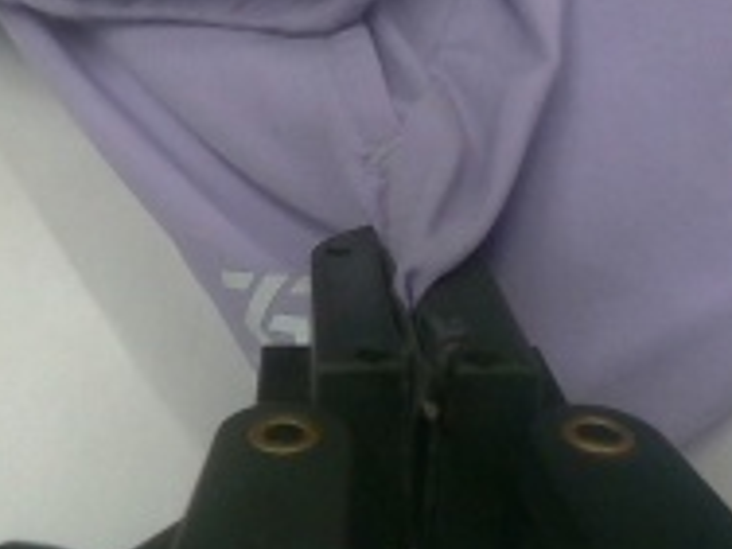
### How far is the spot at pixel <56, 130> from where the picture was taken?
169 millimetres

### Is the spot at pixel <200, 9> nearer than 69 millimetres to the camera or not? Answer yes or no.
no

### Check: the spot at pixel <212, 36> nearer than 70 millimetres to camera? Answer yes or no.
no

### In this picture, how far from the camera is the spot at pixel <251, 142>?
136 millimetres

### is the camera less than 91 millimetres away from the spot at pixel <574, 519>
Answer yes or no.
yes

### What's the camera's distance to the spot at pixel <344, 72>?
138 millimetres

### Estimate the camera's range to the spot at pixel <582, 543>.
63 millimetres

